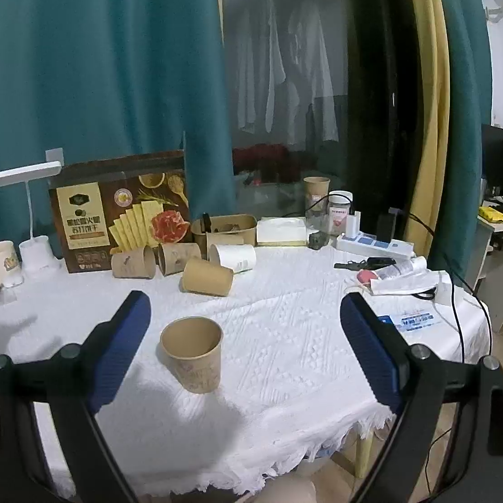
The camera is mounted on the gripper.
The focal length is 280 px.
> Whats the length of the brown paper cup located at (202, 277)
3.6 inches
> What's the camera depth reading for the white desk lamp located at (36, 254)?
22.5 inches
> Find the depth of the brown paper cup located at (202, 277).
19.7 inches
